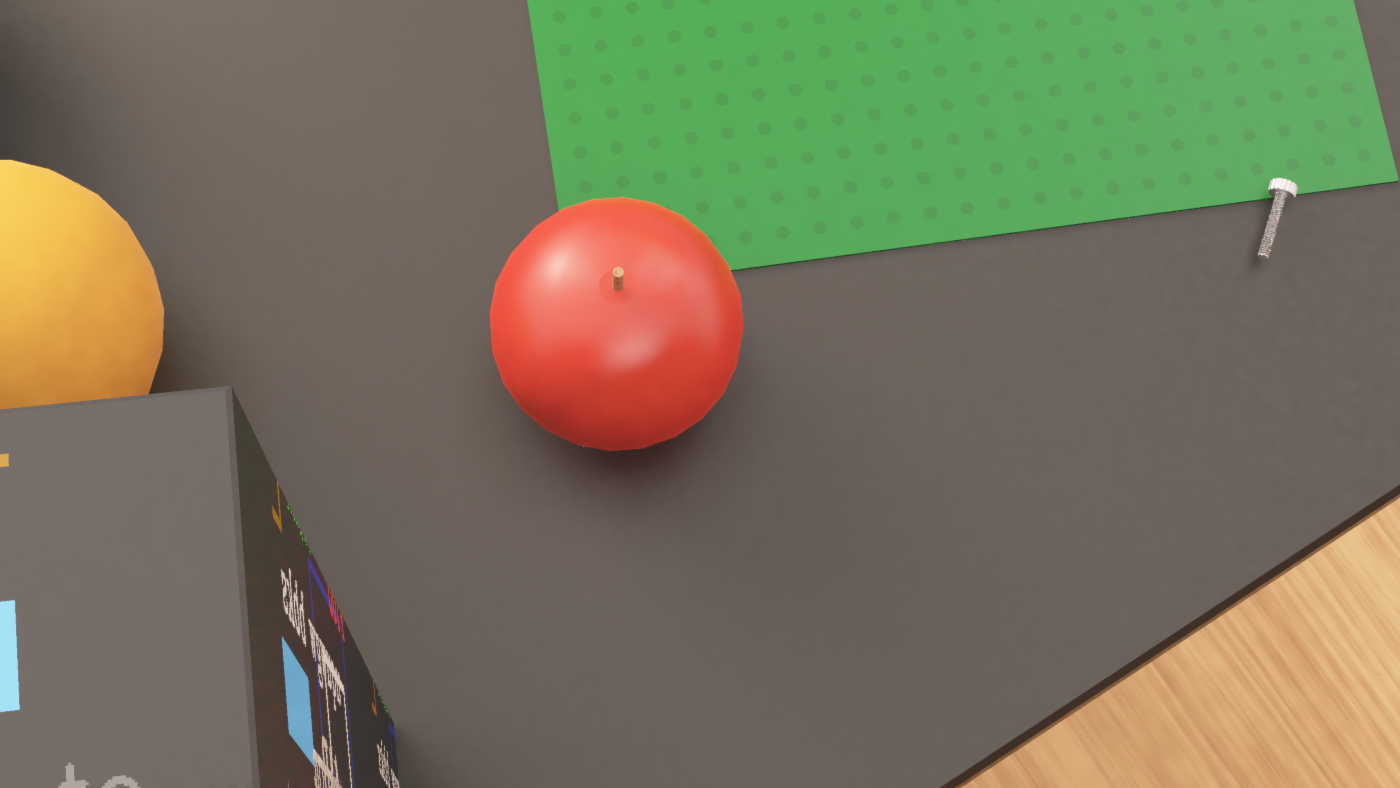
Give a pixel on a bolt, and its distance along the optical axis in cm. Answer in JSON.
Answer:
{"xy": [1280, 195], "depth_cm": 64.3}

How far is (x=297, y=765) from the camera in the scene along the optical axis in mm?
363

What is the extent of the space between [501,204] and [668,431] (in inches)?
3.46

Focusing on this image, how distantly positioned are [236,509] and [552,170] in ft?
1.077

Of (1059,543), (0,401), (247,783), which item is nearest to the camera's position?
(247,783)

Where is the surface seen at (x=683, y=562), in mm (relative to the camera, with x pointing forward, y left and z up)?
(614, 4, -42)

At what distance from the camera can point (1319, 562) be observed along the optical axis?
1.558m

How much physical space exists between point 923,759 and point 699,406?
0.338 ft

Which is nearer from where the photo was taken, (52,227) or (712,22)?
(52,227)

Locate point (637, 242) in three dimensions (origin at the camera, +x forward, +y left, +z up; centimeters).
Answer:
(57.8, 1.5, 3.5)

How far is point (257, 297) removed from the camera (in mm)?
629

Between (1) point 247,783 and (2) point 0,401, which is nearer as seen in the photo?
(1) point 247,783

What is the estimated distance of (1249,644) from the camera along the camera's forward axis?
154.1cm

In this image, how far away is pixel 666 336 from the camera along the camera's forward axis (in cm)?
57.4

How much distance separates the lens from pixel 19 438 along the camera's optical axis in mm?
325

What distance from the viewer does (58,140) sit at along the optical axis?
2.097 feet

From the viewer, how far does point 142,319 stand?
0.576 metres
